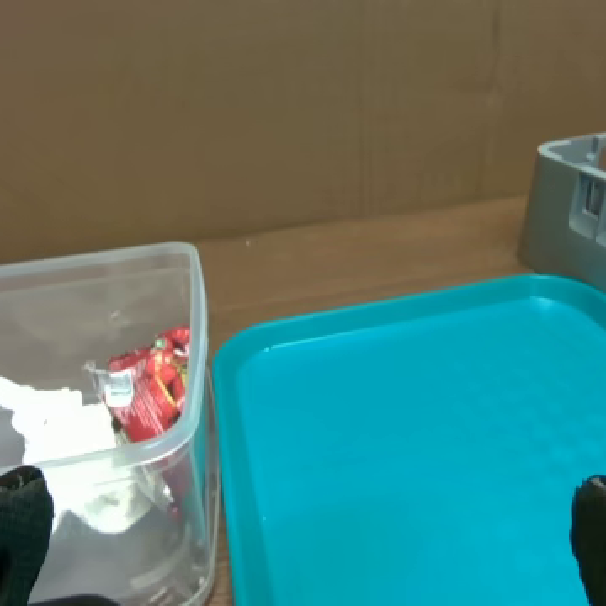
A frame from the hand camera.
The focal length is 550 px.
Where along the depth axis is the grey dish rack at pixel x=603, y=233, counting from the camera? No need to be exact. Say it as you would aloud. Forty-one centimetres.
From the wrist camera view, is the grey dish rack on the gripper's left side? No.
